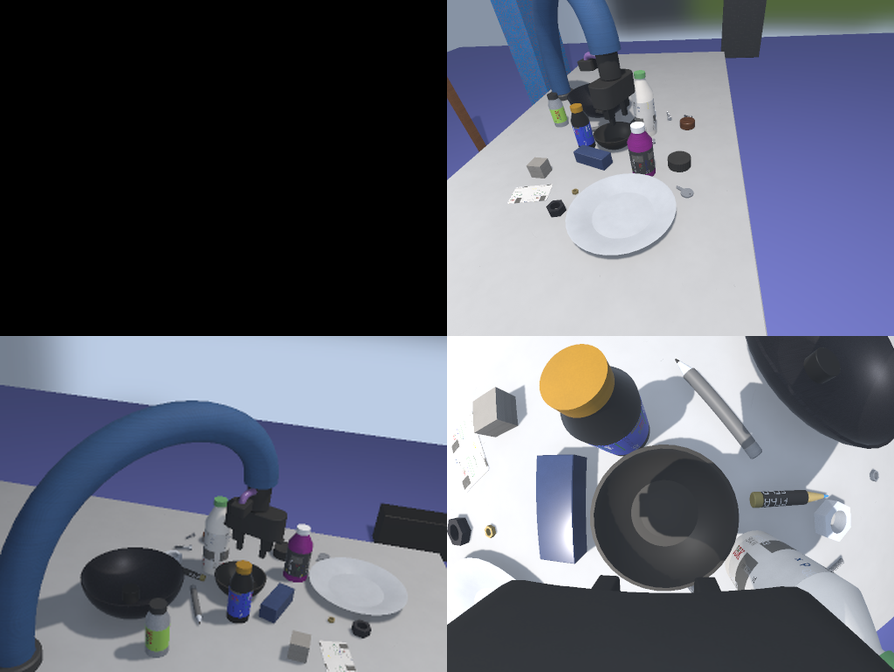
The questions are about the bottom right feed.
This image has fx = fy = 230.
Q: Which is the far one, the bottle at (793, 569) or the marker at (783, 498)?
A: The marker is the more distant one.
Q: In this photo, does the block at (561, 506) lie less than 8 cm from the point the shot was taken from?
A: no
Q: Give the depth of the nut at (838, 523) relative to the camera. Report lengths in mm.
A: Its depth is about 201 mm.
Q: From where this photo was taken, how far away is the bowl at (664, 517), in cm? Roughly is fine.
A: I'd say 20 cm.
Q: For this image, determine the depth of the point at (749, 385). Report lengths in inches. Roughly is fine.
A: That's 8 in.
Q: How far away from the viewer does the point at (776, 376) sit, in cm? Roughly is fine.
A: About 13 cm from the camera.
